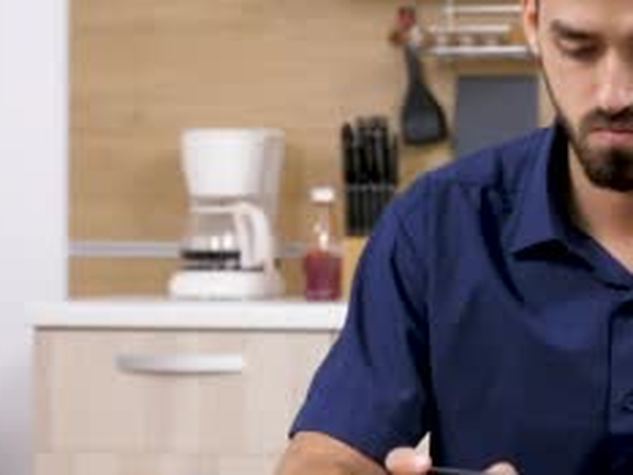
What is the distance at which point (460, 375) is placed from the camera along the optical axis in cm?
198

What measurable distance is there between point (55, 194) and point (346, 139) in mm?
611

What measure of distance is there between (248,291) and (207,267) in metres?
0.10

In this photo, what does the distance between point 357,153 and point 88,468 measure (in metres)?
0.76

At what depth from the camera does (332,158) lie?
431cm

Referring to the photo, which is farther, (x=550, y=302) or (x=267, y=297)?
(x=267, y=297)

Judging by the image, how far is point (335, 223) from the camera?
4260 mm

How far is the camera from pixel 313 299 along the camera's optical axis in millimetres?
4031

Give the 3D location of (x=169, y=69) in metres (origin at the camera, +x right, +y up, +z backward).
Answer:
(-0.27, 0.31, -4.40)

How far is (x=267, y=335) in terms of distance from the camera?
12.3 feet

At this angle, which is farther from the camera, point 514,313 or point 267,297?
point 267,297

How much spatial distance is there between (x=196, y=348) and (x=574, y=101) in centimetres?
205

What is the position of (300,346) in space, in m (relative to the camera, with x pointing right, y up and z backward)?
(-0.03, -0.17, -3.75)

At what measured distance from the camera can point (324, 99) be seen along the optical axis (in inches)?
170

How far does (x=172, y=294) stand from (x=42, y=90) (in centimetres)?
61

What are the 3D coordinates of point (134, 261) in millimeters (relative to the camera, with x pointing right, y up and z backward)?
(-338, -45, -4393)

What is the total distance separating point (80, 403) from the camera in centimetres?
384

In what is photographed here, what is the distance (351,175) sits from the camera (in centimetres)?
417

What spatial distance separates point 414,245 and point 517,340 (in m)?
0.13

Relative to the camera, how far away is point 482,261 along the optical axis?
1.98 metres
